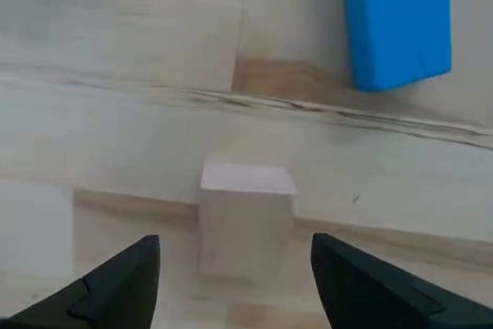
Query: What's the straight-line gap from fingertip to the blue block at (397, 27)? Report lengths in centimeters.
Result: ~8.0 cm
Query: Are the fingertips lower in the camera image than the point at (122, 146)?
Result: yes
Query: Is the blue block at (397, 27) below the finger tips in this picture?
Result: no
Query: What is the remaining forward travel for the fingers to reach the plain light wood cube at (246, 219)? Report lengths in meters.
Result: ~0.022 m
